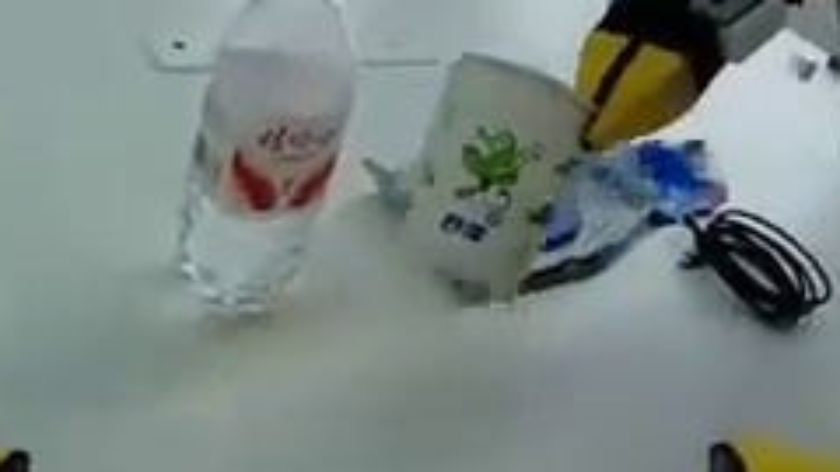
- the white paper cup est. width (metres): 0.054
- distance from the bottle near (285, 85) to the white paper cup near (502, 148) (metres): 0.085
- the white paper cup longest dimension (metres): 0.091
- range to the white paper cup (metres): 0.275
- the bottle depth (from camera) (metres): 0.277
